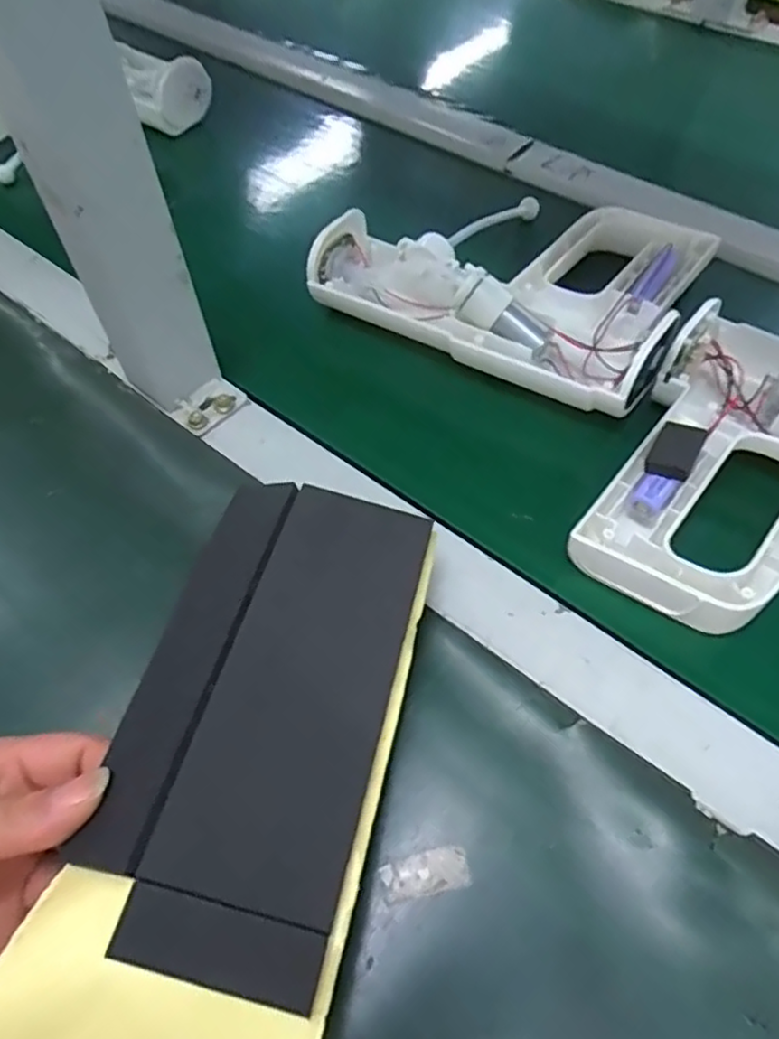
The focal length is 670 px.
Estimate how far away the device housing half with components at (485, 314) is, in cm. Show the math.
Edges: (323, 228), (670, 345)
Physical span ≈ 22.7 cm
Span in the image = √((670 − 323)² + (345 − 228)²) = 366 px
Depth = focal length × physical span / span in the image = 670 × 22.7 / 366 = 41.6 cm
